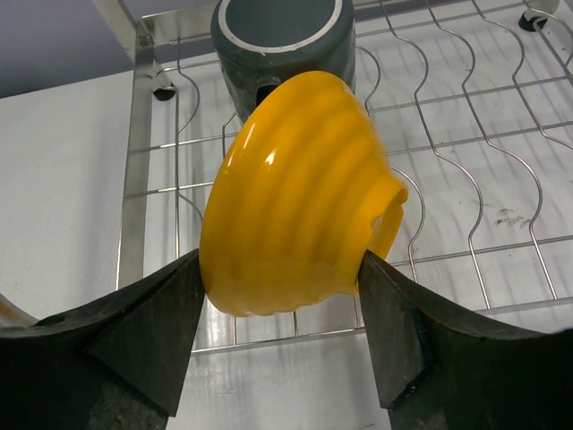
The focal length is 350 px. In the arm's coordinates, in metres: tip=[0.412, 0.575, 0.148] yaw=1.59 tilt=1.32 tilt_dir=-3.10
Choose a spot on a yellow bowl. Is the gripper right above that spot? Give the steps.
Yellow bowl: at (307, 194)
Going straight down, the gripper lands at: (281, 257)
Error right in the image ~ 0.013 m
Error up in the image ~ 0.011 m
Image right, in the arm's axes = (cos(yaw), sin(yaw)) = (cos(1.59), sin(1.59)) = (-0.019, 1.000)
Image up, in the arm's axes = (-sin(yaw), cos(yaw)) = (-1.000, -0.019)
Move = error right * image right + error up * image up = 0.013 * (-0.019, 1.000) + 0.011 * (-1.000, -0.019) = (-0.011, 0.013) m
Goal = tip + move = (0.412, 0.575) + (-0.011, 0.013) = (0.401, 0.588) m
Length of the move = sqrt((-0.011)**2 + 0.013**2) = 0.017 m
Lined up (within 0.02 m)? 0.017 < 0.02, so yes
